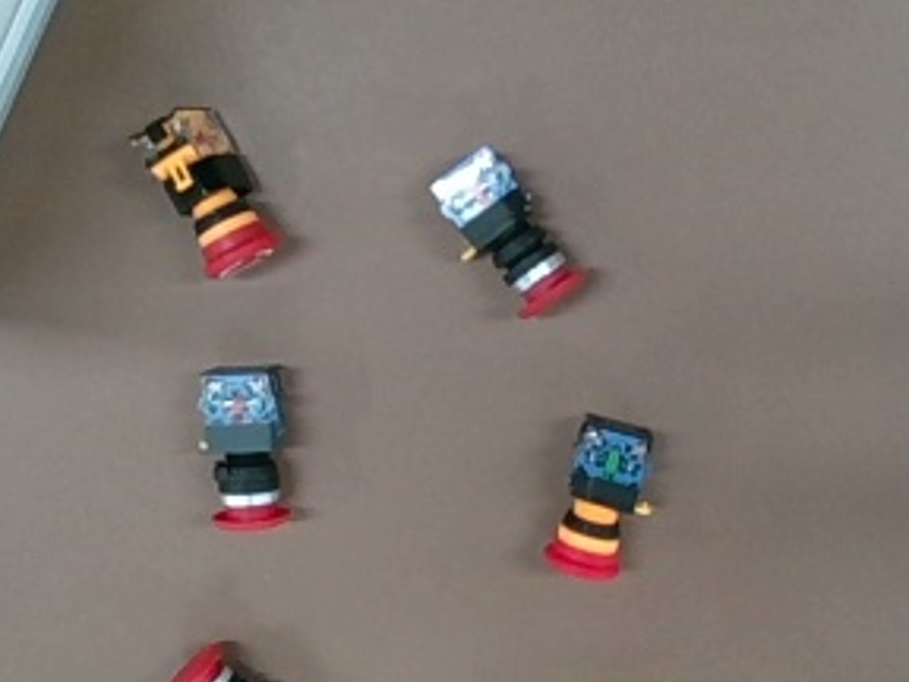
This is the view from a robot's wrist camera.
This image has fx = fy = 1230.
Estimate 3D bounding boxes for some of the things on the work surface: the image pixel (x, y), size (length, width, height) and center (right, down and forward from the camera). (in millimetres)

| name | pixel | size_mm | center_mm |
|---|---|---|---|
| small toy figure | [190, 153] | [76, 37, 35] | [-111, -70, 585] |
| small toy figure | [484, 200] | [80, 39, 28] | [25, -50, 580] |

